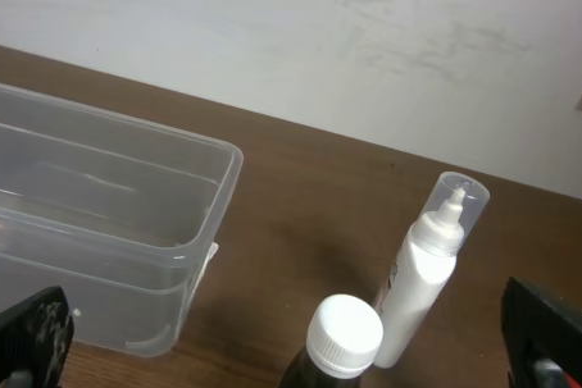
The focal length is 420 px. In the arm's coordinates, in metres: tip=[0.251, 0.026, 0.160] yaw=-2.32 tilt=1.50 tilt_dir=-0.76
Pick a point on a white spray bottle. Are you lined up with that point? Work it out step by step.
White spray bottle: pixel (422, 269)
Spot straight below the gripper: below the picture
Gap right in the picture ≈ 0.107 m
Gap up in the picture ≈ 0.116 m
Picture right, in the arm's axes = (cos(yaw), sin(yaw)) = (cos(-2.32), sin(-2.32)) = (-0.681, -0.732)
Picture up, in the arm's axes = (-sin(yaw), cos(yaw)) = (0.732, -0.681)
Move = gap right × picture right + gap up × picture up = 0.107 × (-0.681, -0.732) + 0.116 × (0.732, -0.681) = (0.012, -0.157) m
Goal = tip + move = (0.251, 0.026) + (0.012, -0.157) = (0.263, -0.131) m
Distance to move = √(0.012² + (-0.157)²) = 0.157 m
Lined up (within 0.02 m)? 0.157 ≥ 0.02, so no
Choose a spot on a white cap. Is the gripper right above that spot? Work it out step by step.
White cap: pixel (345, 332)
Spot straight below the gripper: below the picture
Gap right in the picture ≈ 0.043 m
Gap up in the picture ≈ 0.047 m
Picture right, in the arm's axes = (cos(yaw), sin(yaw)) = (cos(-2.32), sin(-2.32)) = (-0.681, -0.732)
Picture up, in the arm's axes = (-sin(yaw), cos(yaw)) = (0.732, -0.681)
Move = gap right × picture right + gap up × picture up = 0.043 × (-0.681, -0.732) + 0.047 × (0.732, -0.681) = (0.005, -0.063) m
Goal = tip + move = (0.251, 0.026) + (0.005, -0.063) = (0.256, -0.037) m
Distance to move = √(0.005² + (-0.063)²) = 0.063 m
Lined up (within 0.02 m)? 0.063 ≥ 0.02, so no
